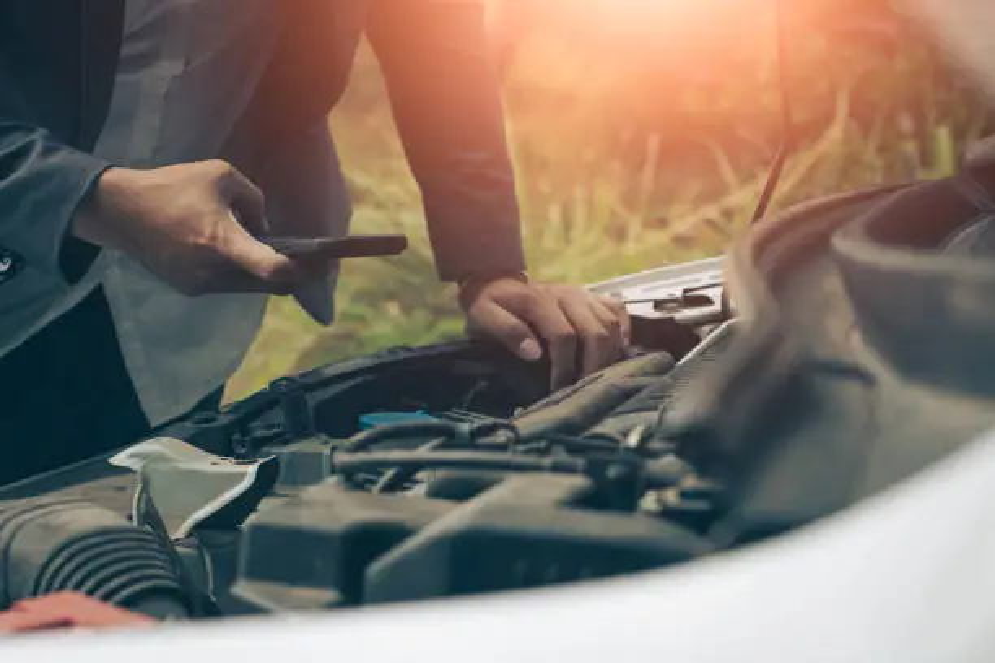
what depth is the black smartphone at
[cm] About 151 cm
